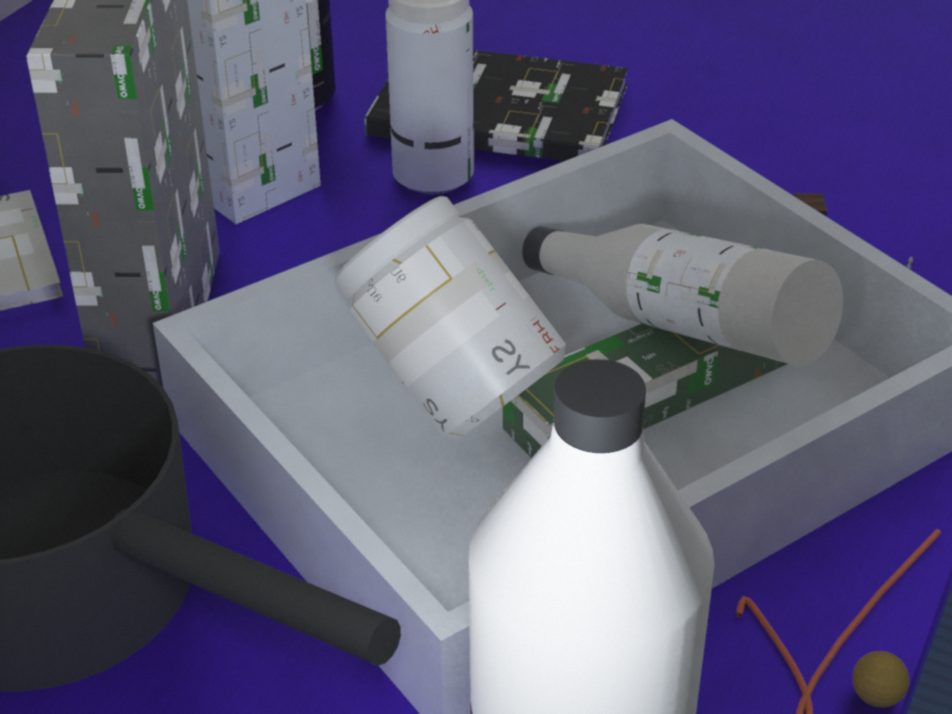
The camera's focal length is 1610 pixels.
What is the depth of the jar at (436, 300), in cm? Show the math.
Real span ~ 11.3 cm
Edge pixels: (384, 231), (511, 399)
Span in the image = sqrt((511 - 384)**2 + (399 - 231)**2) = 211 px
Depth = focal length * real span / span in the image = 1610 * 11.3 / 211 = 86.2 cm
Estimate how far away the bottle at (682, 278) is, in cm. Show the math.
Real span ~ 5.9 cm
Edge pixels: (671, 331), (692, 233)
Span in the image = sqrt((692 - 671)**2 + (331 - 233)**2) = 100 px
Depth = focal length * real span / span in the image = 1610 * 5.9 / 100 = 95.0 cm
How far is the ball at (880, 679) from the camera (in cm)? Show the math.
Real span ~ 2.7 cm
Edge pixels: (852, 679), (908, 679)
Span in the image = 908 - 852 = 56 px
Depth = focal length * real span / span in the image = 1610 * 2.7 / 56 = 77.6 cm
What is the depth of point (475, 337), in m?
0.87
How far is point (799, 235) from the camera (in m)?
1.04
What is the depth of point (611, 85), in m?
1.28
